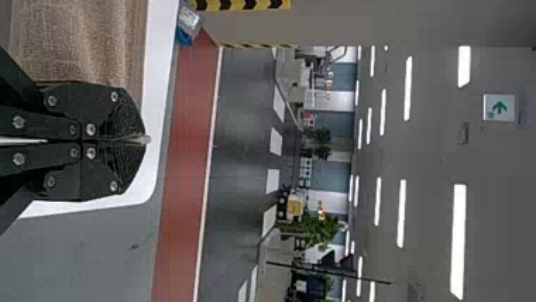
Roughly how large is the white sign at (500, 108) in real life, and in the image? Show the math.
True size ≈ 21.5 cm
Endpoints: (500, 95), (500, 120)
Apparent size = 120 − 95 = 25 px
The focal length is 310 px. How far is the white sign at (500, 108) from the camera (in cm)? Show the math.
Depth = focal length × true size / apparent size = 310 × 21.5 / 25 = 266.6 cm
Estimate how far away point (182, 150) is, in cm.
250.8
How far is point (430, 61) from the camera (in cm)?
486.2
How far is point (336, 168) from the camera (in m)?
14.285
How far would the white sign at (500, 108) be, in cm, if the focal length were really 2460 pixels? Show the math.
Depth = focal length × true size / apparent size = 2460 × 21.5 / 25 = 2115.6 cm
